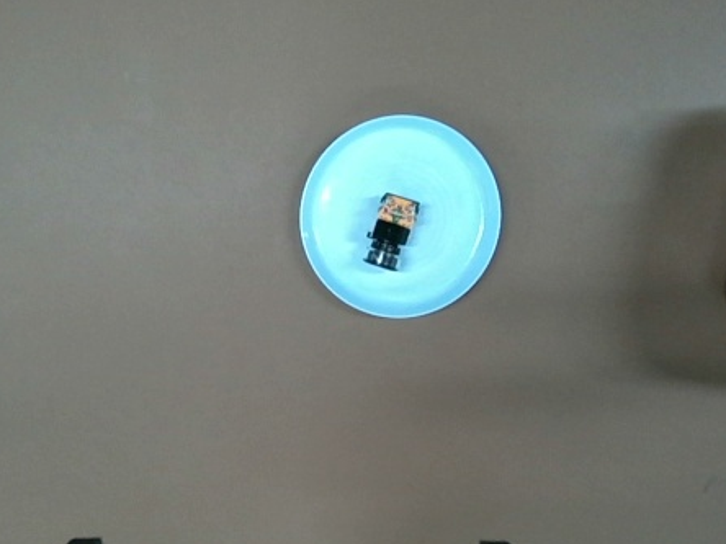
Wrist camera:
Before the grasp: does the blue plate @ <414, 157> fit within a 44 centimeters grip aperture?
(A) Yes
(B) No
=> A
